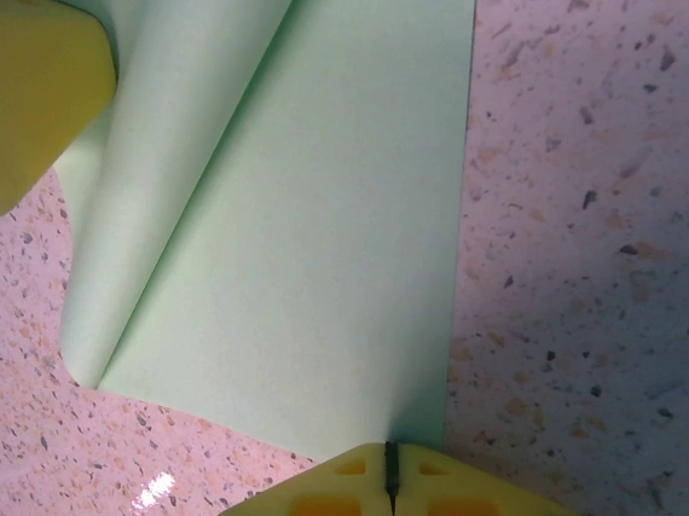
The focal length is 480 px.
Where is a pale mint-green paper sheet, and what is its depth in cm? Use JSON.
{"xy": [291, 317], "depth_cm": 9.6}
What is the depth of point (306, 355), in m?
0.097
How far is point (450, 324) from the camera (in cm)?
8.1
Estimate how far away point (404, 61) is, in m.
0.073
